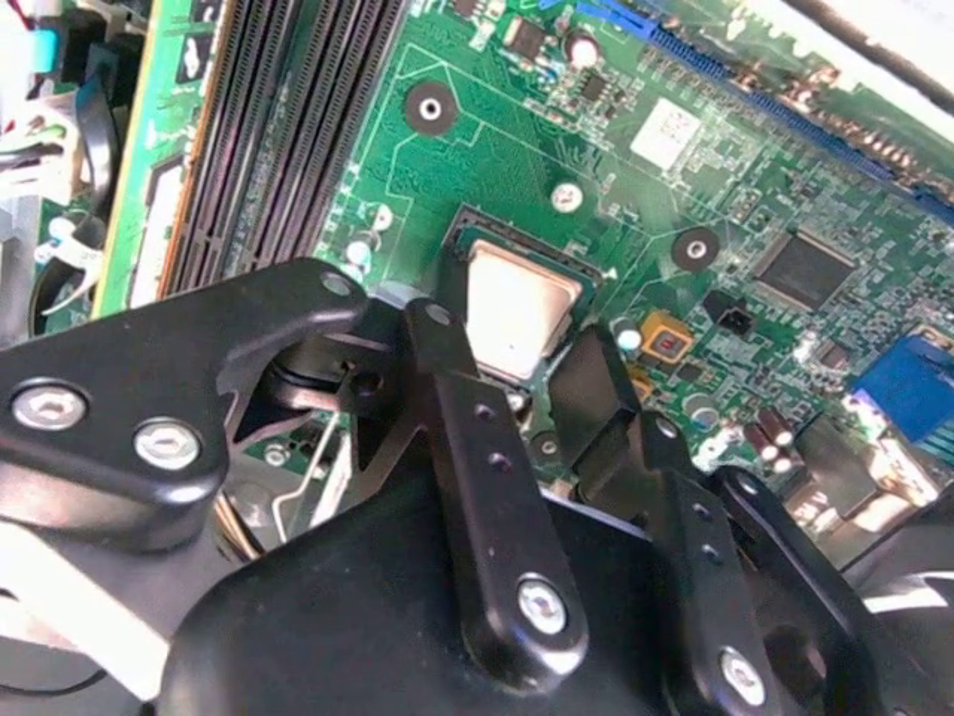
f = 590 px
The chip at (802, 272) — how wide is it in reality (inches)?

About 0.6 in.

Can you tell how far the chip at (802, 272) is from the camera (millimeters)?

About 155 mm.

